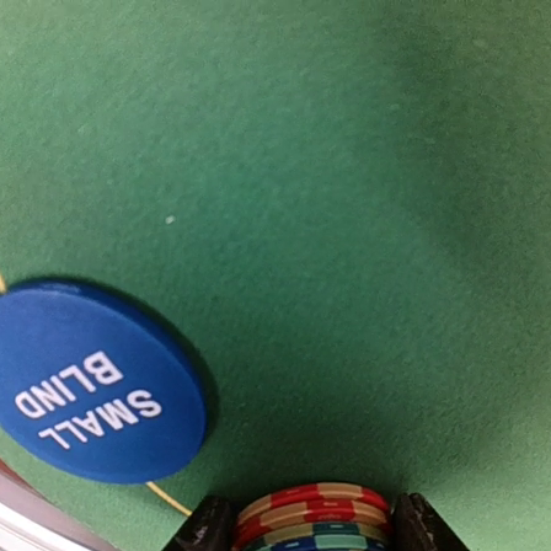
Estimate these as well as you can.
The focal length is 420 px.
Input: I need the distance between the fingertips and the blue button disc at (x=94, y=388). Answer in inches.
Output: 2.4 inches
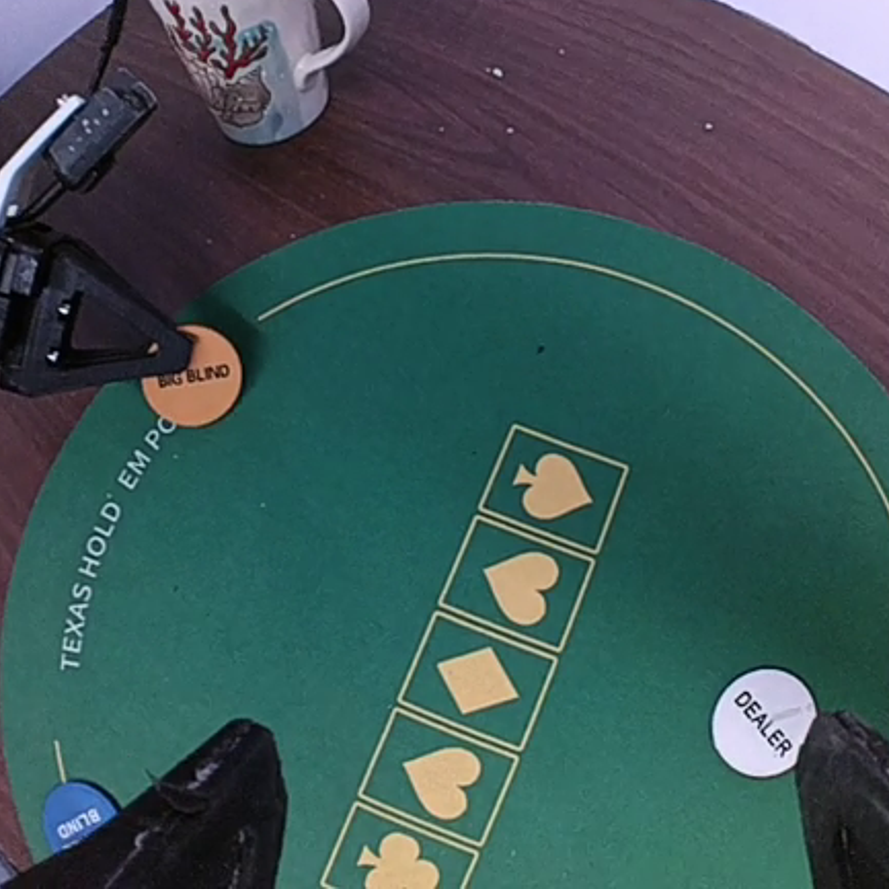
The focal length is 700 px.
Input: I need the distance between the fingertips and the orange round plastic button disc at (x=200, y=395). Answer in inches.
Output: 10.8 inches
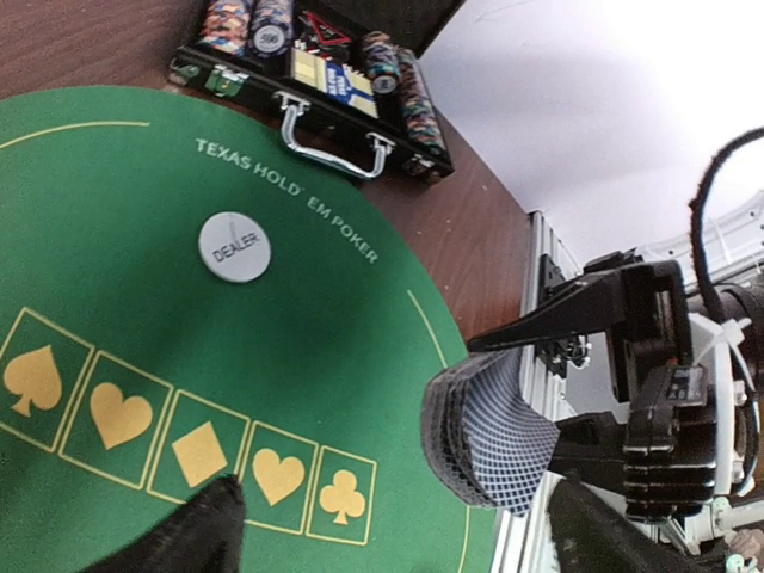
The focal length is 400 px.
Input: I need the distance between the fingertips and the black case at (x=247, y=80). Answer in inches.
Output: 11.5 inches
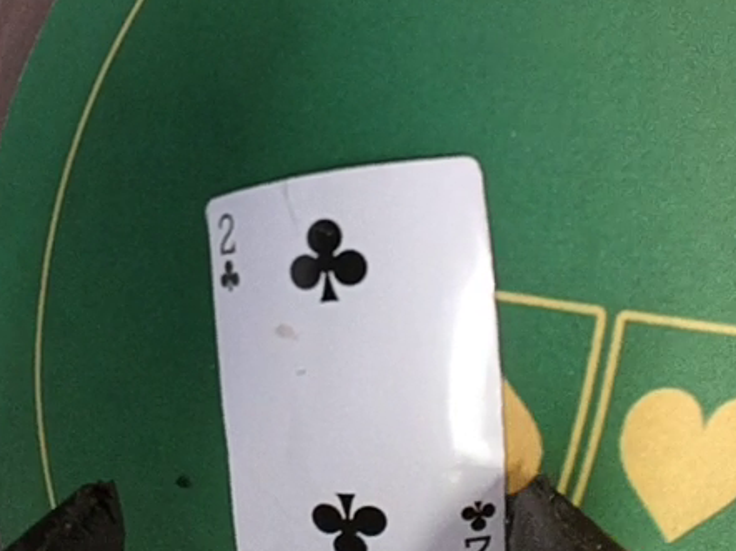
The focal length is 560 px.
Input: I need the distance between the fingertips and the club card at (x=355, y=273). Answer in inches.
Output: 1.8 inches
